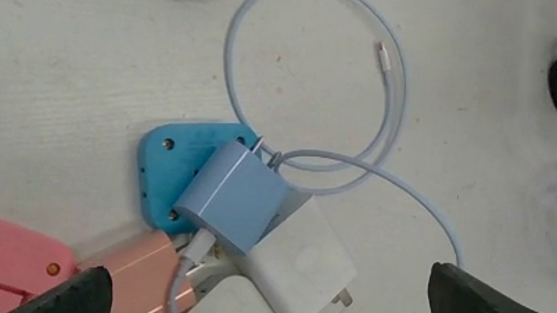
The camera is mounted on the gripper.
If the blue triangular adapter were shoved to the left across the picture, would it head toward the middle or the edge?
the edge
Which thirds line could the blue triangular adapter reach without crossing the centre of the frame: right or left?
left
